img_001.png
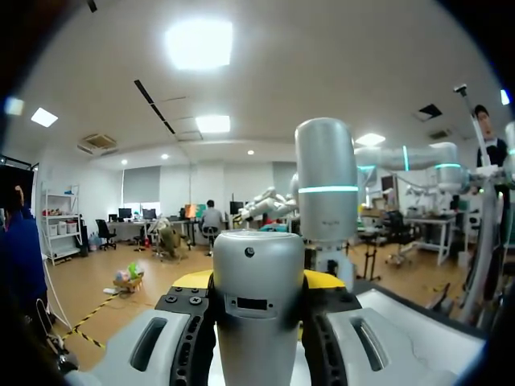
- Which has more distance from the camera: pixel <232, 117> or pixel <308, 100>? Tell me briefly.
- I'd go with pixel <232, 117>.
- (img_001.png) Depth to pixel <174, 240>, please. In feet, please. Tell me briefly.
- 10.0 feet.
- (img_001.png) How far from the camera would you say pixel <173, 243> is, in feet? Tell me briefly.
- I'd estimate 10.0 feet.
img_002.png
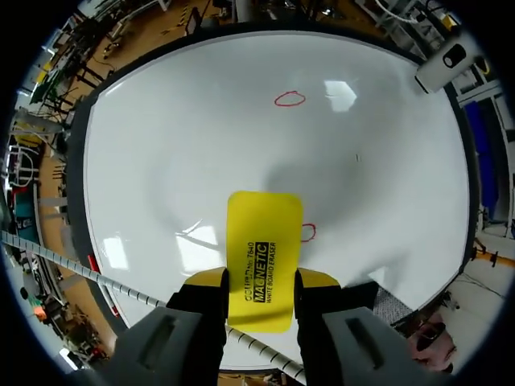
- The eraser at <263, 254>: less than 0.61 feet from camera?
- yes
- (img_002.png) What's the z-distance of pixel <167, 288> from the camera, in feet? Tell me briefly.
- Approximately 0.6 feet.
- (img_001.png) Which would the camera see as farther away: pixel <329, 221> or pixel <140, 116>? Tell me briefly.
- I think pixel <140, 116>.
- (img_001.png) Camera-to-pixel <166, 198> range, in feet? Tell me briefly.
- Its depth is about 15.1 feet.
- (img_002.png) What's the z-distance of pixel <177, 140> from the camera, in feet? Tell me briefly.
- Approximately 0.6 feet.
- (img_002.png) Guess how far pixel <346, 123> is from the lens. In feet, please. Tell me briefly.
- Roughly 0.6 feet from the viewpoint.
